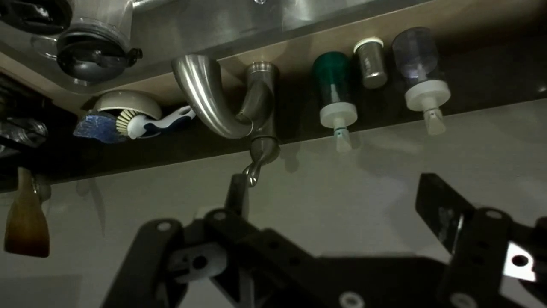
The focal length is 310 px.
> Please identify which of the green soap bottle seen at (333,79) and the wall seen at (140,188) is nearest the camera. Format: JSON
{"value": "green soap bottle"}
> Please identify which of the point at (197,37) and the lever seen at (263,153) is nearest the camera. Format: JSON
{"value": "lever seen at (263,153)"}
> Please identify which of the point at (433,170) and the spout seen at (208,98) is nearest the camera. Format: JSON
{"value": "spout seen at (208,98)"}
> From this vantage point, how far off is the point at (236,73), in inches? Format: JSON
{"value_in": 22.2}
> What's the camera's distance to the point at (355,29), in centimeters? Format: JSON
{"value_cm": 48.2}
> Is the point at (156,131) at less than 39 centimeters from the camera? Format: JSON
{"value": false}
